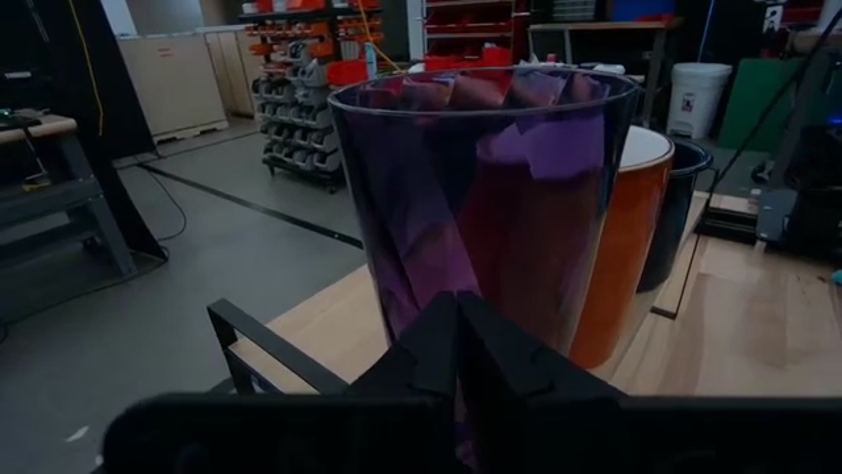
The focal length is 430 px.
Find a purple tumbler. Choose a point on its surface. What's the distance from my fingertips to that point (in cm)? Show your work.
Where the fingertips would meet: at (463, 315), depth ≈ 11.0 cm
Purple tumbler: at (483, 146), depth ≈ 9.8 cm
Forward = object depth - fingertip depth = 9.8 - 11.0 = -1.2 cm
Right of the fingertips ≈ 0.4 cm
Down from the fingertips ≈ -4.1 cm
Distance = √(forward² + right² + down²) = √((-1.2)² + 0.4² + (-4.1)²) = 4.3 cm
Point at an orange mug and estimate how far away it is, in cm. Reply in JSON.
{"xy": [650, 149], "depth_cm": 19.2}
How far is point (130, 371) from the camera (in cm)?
154.2
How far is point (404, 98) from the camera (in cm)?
16.4
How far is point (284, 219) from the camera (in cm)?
263.2
